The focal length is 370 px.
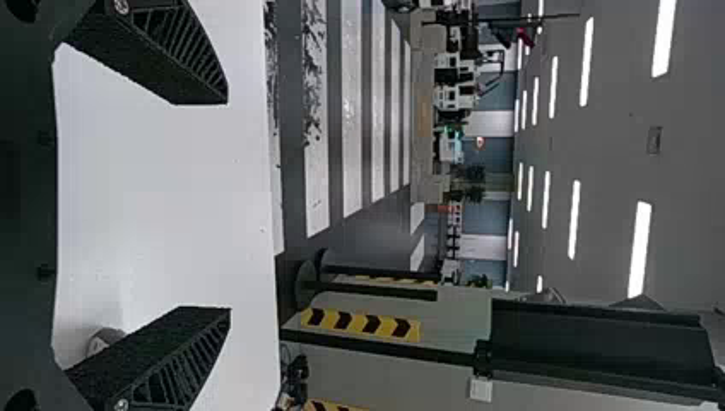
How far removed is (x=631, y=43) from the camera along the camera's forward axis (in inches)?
156.97

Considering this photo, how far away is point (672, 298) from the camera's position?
295.5 centimetres

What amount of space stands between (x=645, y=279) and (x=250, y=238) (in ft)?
13.173

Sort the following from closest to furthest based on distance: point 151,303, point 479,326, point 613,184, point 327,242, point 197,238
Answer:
point 151,303, point 197,238, point 479,326, point 327,242, point 613,184

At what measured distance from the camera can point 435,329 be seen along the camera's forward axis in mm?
2230

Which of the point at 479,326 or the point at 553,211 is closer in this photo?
the point at 479,326

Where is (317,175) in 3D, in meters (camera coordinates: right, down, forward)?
(-0.366, -0.203, 2.661)

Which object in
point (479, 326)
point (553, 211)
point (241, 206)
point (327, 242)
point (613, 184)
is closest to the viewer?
point (241, 206)

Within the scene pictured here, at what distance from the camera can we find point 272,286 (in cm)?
63.4

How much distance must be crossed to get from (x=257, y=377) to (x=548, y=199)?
827.7 cm

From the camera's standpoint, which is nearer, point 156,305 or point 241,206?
point 156,305

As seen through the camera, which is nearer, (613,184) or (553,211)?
(613,184)

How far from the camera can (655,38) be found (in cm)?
341.6

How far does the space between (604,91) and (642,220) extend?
2.085 meters

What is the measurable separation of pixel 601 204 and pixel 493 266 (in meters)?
9.747

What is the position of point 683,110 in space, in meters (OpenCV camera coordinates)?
(2.520, -0.748, 2.949)

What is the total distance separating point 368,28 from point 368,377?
3.191 m

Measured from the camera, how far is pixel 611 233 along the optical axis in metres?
4.308

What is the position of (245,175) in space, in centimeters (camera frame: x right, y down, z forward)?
(-18.1, -4.2, 54.6)

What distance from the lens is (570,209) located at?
6151mm

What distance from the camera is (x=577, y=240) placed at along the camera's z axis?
5.698 meters

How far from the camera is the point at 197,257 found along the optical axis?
457mm

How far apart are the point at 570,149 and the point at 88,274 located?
7.129m
